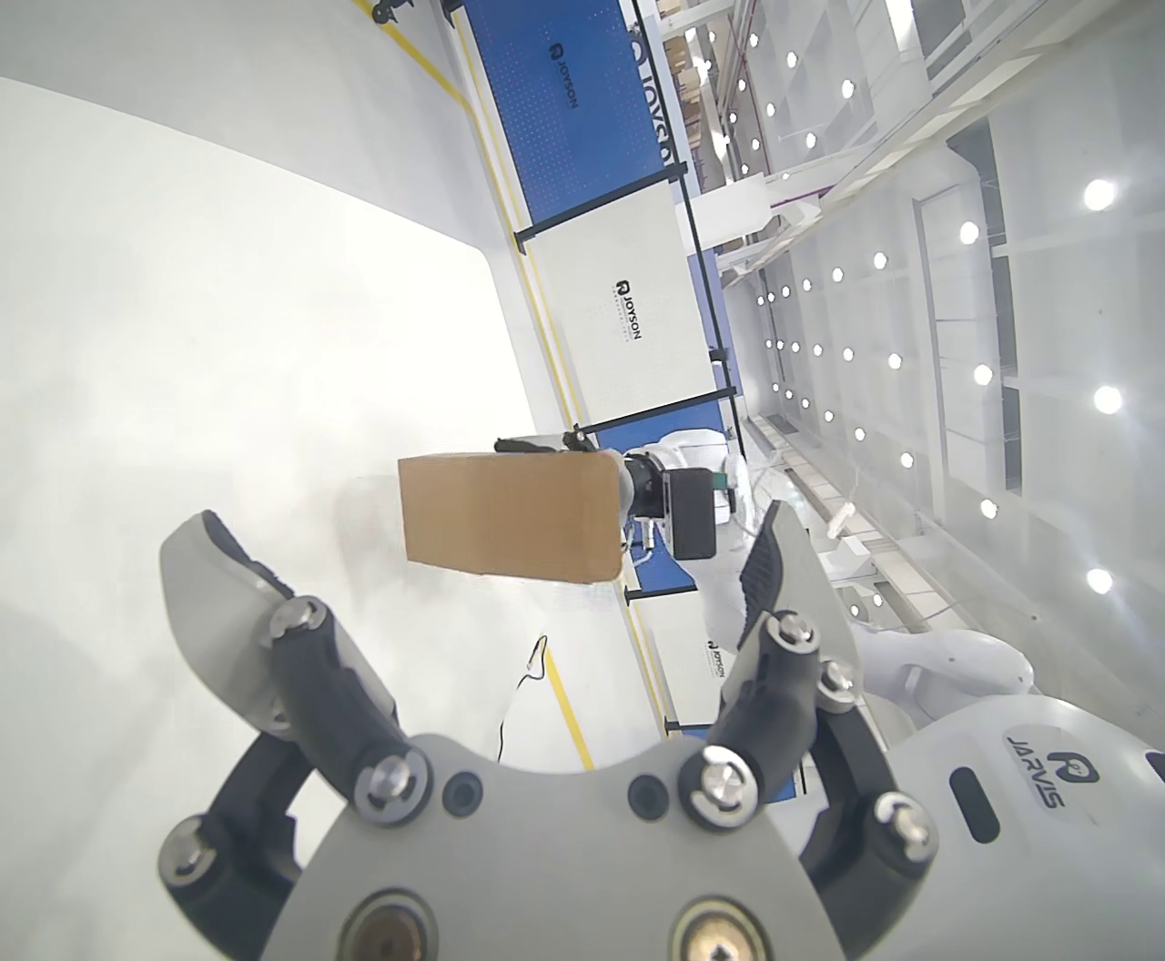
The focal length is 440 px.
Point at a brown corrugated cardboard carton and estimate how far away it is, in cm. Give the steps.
Position in the image: (520, 515)
Opposite edges: (508, 454), (511, 575)
Size in the image = √((511 - 508)² + (575 - 454)²) = 121 px
Actual size ≈ 8.4 cm
Distance from the camera = focal length × actual size / size in the image = 440 × 8.4 / 121 = 30.5 cm
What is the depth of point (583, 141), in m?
2.549
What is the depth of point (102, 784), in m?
0.169
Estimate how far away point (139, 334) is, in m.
0.221
